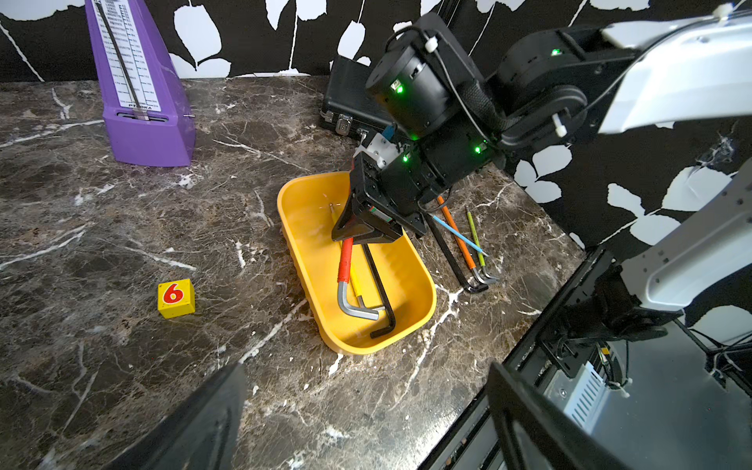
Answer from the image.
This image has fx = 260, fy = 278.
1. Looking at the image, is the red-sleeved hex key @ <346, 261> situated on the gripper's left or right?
left
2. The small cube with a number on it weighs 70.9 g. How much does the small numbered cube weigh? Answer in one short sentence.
The small numbered cube weighs 70.9 g.
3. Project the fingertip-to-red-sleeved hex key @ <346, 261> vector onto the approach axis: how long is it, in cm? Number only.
18.9
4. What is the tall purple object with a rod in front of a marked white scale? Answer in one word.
Metronome
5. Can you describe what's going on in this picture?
A black and white robot arm is holding a hex key over a bin on a dark marble-patterned table, with more hex keys lying nearby.
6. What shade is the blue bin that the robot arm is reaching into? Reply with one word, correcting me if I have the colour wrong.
Yellow
